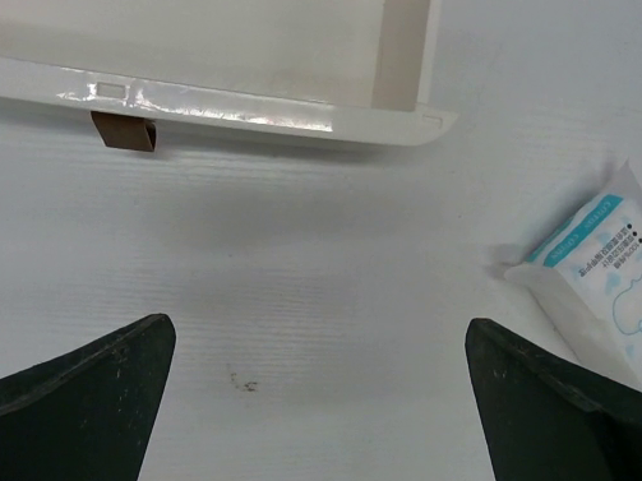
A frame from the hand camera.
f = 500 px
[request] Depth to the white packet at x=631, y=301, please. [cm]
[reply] Depth: 27.1 centimeters.
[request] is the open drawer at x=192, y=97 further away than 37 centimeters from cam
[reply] Nope
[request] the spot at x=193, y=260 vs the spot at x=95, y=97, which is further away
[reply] My answer is the spot at x=193, y=260.
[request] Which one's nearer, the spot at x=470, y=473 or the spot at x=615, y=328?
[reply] Looks like the spot at x=615, y=328.
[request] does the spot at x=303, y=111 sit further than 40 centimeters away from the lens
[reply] Nope
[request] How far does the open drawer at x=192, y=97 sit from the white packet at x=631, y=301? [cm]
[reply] Estimated: 25.3 centimeters.
